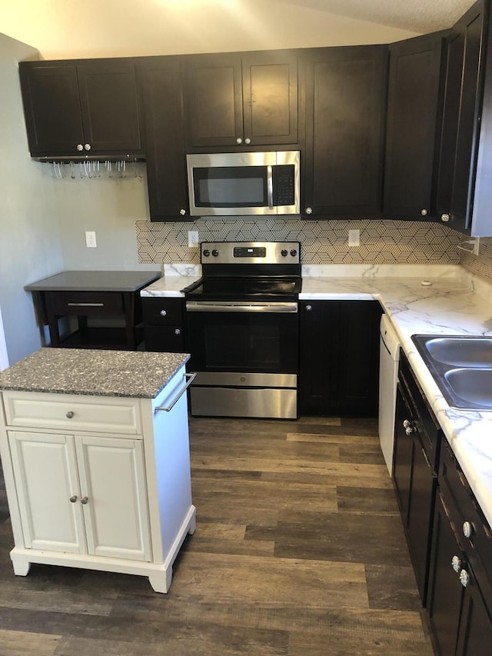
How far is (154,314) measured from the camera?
11.1ft

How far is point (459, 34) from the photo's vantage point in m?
2.54

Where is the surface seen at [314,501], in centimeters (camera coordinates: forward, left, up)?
(257, -34, -86)

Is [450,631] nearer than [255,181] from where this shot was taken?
Yes

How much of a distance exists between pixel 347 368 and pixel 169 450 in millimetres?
1622

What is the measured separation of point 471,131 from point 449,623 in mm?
1956

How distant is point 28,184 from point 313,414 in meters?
2.47

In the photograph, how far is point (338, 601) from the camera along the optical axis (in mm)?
1963

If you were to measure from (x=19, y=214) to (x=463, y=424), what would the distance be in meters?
3.04

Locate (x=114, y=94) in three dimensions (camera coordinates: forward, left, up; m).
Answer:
(3.31, 0.84, 1.49)

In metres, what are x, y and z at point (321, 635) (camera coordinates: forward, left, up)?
(1.82, -0.27, -1.08)

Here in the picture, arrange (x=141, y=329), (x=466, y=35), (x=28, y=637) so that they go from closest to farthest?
(x=28, y=637) < (x=466, y=35) < (x=141, y=329)

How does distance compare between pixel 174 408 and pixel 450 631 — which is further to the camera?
pixel 174 408

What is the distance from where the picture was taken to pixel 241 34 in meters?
3.40

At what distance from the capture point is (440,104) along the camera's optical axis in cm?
290

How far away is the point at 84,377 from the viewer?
1.92m

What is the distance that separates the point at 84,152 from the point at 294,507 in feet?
8.44

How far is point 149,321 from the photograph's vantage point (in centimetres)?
341

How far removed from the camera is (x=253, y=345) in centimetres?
335

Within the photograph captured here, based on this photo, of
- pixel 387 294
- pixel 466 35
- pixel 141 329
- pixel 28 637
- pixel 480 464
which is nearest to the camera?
pixel 480 464

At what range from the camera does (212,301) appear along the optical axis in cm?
328

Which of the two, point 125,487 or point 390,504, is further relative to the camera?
point 390,504

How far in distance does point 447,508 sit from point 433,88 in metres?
2.38
